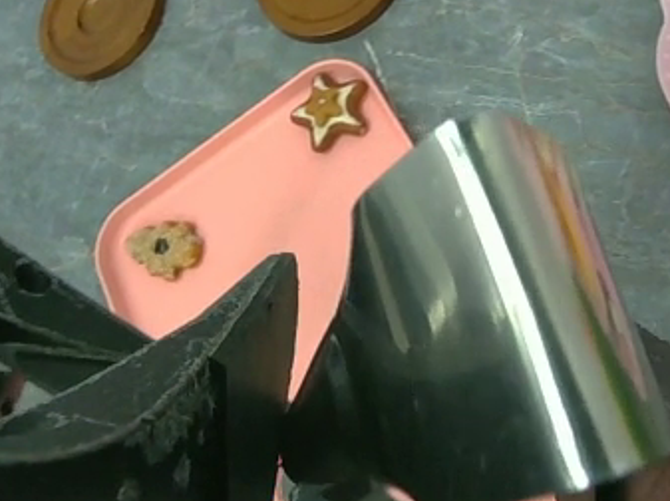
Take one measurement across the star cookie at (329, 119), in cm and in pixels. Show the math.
Real size ≈ 4.5 cm
Edge pixels: (329, 78), (329, 148)
Size in pixels = 148 − 78 = 70 px
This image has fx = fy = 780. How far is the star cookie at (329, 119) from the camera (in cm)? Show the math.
Depth = focal length × real size ÷ size in pixels = 780 × 4.5 ÷ 70 = 50.1 cm
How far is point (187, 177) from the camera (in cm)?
51.9
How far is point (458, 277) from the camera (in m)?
0.080
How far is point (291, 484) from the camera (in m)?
0.135
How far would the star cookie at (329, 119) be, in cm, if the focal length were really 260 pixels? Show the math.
Depth = focal length × real size ÷ size in pixels = 260 × 4.5 ÷ 70 = 16.7 cm
